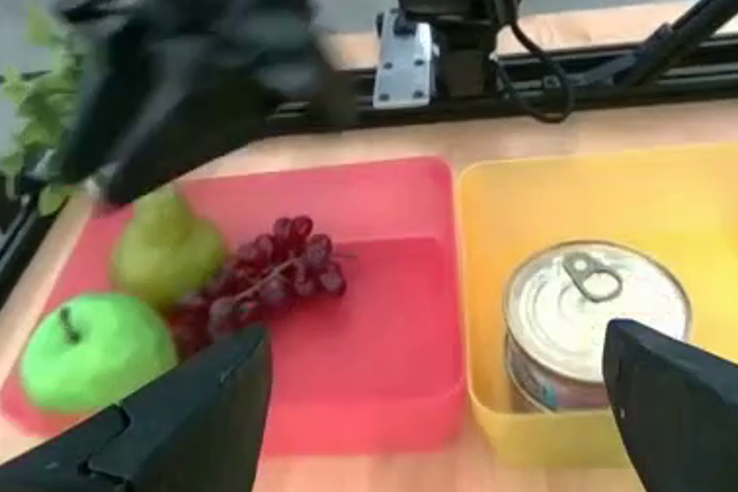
What left-right shift would put the TCP in line with the pear at (x=164, y=246) in centimetres? 14.9 cm left
How far does the arm still need to advance before the fingertips are even with the pear at (x=164, y=246) in centimetres? 28.5 cm
How far from the camera would you say the trays at (x=436, y=362) is in centimetres? 39.2 cm
